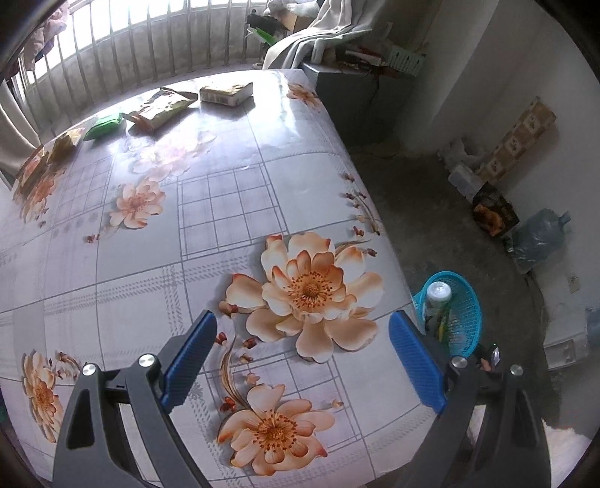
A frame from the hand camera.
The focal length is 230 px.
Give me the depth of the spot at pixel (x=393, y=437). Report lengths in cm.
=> 14.1 centimetres
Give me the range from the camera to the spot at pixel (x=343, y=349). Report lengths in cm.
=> 17.1 centimetres
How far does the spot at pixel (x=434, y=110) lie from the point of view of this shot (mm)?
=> 805 millimetres
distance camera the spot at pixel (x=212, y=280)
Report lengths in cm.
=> 17.9 centimetres
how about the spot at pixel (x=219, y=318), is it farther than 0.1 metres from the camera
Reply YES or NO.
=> YES
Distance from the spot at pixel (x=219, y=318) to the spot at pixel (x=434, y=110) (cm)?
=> 119.8 centimetres
